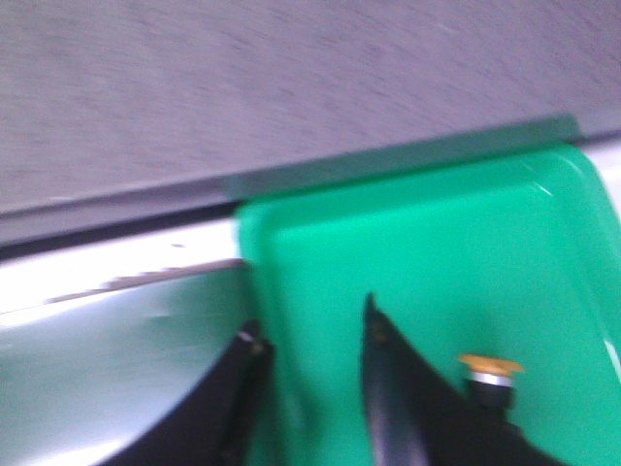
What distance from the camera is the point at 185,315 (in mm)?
262

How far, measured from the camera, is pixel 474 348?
12.95 inches

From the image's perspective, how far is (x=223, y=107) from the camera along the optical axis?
0.280 metres

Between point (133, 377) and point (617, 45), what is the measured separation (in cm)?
34.6

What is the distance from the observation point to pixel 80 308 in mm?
260

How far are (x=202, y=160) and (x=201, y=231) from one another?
0.070 meters

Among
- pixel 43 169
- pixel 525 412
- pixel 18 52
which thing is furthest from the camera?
pixel 525 412

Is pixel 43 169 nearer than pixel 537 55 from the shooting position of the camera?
Yes

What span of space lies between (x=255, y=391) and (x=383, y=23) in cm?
27.1

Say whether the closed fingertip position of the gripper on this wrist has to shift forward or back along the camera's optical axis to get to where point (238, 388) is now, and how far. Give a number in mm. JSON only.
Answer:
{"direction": "back", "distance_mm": 36}

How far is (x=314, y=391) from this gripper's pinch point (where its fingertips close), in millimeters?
217

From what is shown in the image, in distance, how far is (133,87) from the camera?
0.927ft

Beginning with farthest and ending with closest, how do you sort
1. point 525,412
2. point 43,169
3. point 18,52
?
point 525,412, point 18,52, point 43,169

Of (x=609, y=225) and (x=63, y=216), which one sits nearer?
(x=63, y=216)

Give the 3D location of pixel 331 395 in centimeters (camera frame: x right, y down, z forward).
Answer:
(1.6, 11.5, 31.8)

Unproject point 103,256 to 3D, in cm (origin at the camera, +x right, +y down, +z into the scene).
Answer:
(-13.3, 2.3, 31.3)

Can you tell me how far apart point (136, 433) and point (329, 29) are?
25.4 centimetres

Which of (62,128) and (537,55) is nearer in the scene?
(62,128)

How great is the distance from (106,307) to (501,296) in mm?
259

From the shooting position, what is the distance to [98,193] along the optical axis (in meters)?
0.260

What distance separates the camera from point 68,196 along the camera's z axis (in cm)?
25.9

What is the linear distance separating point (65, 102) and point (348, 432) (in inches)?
10.49

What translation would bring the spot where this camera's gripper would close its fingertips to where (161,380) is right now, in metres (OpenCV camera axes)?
(-0.079, 0.051, 0.135)

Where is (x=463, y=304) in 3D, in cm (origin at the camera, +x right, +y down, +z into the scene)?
(11.0, 5.8, 33.8)

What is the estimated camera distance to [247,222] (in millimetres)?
321

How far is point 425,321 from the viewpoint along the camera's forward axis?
1.095ft

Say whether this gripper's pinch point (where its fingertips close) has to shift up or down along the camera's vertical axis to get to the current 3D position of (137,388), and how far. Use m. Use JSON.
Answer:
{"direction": "down", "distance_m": 0.055}
